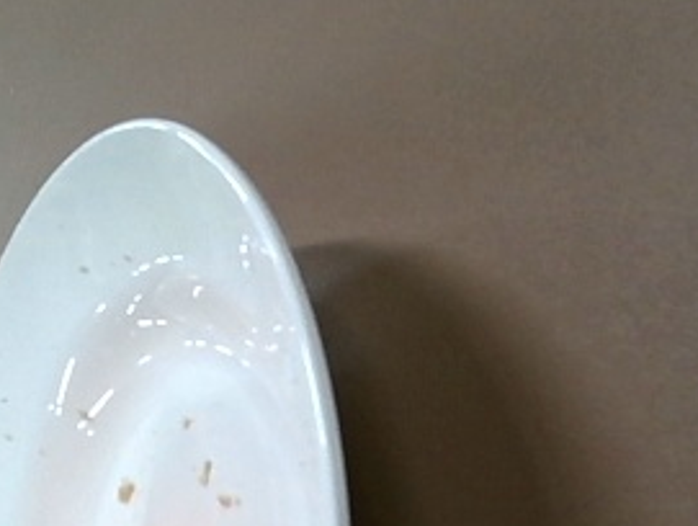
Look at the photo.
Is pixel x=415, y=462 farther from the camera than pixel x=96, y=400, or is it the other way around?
Pixel x=96, y=400
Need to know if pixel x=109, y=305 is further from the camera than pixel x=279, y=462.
Yes
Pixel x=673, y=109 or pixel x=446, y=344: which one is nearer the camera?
Pixel x=673, y=109
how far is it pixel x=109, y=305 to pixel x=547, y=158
About 5.3 inches
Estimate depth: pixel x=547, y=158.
About 7.4 inches
